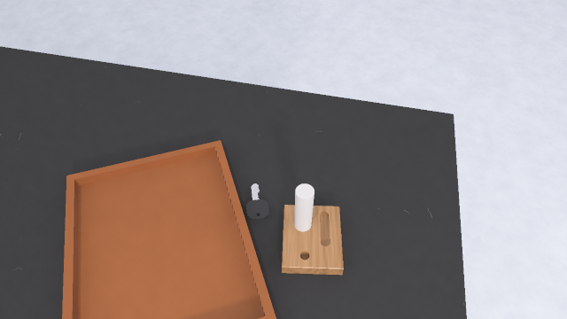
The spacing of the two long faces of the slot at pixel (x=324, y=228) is 0.9cm.
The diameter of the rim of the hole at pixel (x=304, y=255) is 0.9cm.
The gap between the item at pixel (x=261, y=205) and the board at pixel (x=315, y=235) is 1.5cm.
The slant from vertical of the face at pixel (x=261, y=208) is 89 degrees.
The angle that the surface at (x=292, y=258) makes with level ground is 0 degrees.
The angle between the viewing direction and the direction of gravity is 41 degrees.
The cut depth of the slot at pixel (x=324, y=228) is 0.4cm.
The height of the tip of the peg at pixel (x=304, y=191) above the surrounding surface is 5.3cm.
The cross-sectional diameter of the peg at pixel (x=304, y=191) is 1.7cm.
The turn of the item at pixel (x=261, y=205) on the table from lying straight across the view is 82 degrees.
